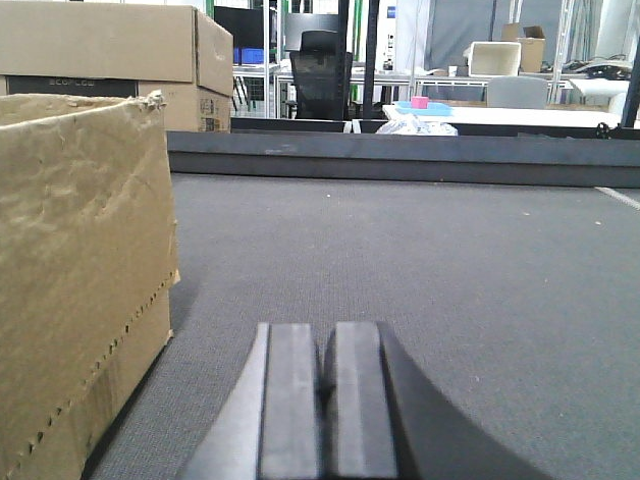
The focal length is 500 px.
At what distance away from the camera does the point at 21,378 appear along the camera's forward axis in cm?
21.5

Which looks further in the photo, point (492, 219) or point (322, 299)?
point (492, 219)

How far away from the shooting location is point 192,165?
959 millimetres

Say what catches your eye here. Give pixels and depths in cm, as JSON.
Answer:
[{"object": "dented tan cardboard box", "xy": [77, 259], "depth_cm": 25.6}]

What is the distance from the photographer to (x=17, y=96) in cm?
38.3

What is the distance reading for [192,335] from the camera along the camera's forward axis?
426 millimetres

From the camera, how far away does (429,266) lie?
0.572m

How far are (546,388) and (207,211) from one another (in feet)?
1.745

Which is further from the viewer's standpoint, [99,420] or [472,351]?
[472,351]

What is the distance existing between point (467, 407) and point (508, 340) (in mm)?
98

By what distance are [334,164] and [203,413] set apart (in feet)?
2.218

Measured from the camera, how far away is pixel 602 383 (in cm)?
37.7

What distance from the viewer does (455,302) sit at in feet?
1.616

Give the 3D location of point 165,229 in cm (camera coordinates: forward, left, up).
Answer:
(38.5, 11.7, 0.8)

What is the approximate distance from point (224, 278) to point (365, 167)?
19.27 inches

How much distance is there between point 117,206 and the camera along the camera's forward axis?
29.9cm

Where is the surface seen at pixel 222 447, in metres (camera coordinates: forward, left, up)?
(0.080, 0.015, -0.032)

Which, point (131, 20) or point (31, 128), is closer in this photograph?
point (31, 128)
